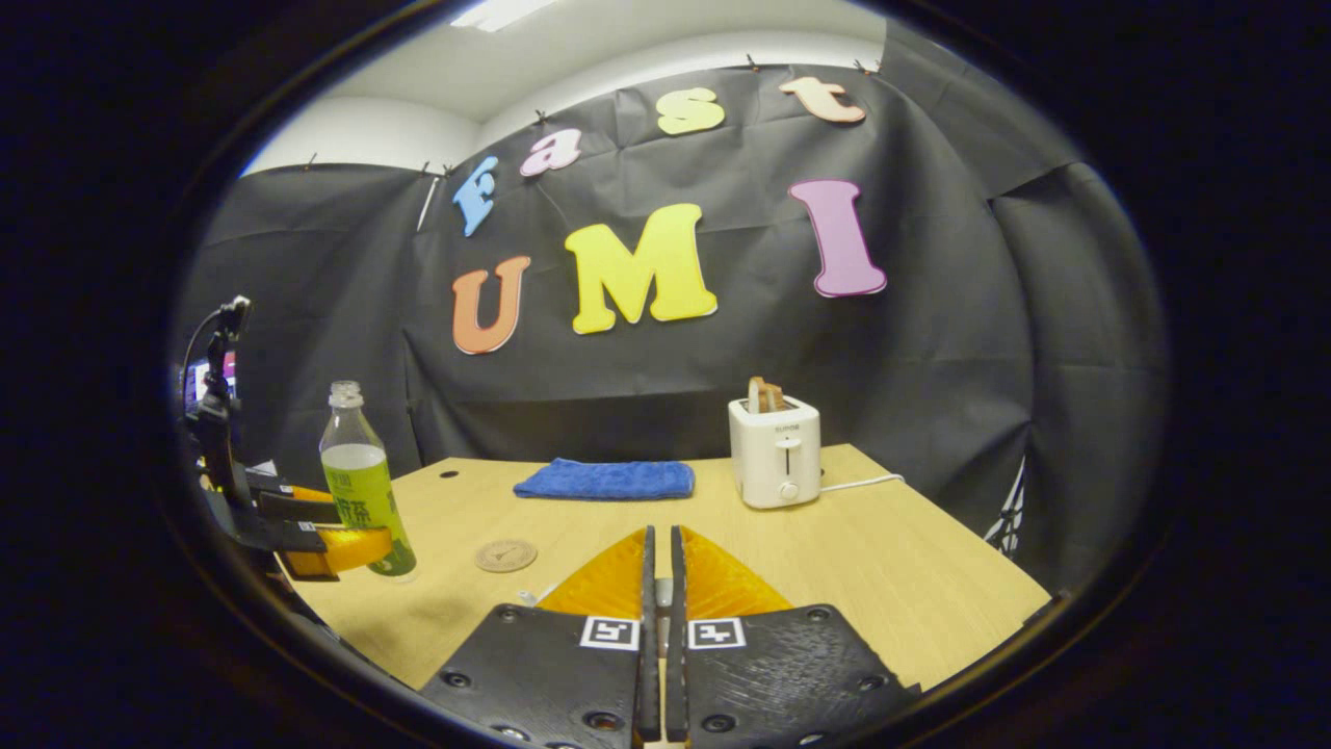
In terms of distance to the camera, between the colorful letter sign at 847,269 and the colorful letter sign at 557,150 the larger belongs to the colorful letter sign at 557,150.
